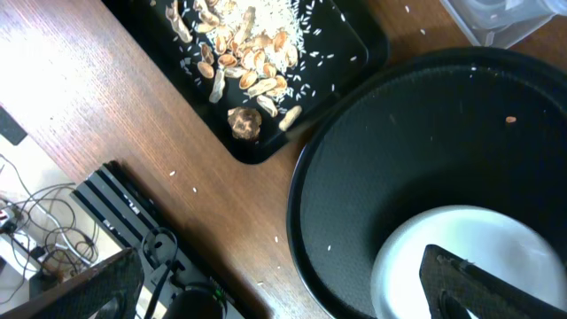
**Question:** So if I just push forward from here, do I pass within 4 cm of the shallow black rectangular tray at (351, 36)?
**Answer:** No

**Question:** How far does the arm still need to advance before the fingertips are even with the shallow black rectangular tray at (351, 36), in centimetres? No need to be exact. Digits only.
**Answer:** 26

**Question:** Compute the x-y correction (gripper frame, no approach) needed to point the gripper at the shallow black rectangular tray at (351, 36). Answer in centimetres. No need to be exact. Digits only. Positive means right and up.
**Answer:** [7, 6]

